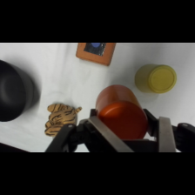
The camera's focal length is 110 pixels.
Comparing how far the spot at x=2, y=125 and the spot at x=101, y=98 are from the camera, the farther is the spot at x=2, y=125.
Seen from the camera, the orange cup at x=119, y=113 lies at a depth of 5 inches.
From the camera's viewpoint, the closer of the spot at x=146, y=92 and the spot at x=59, y=84 is the spot at x=146, y=92.
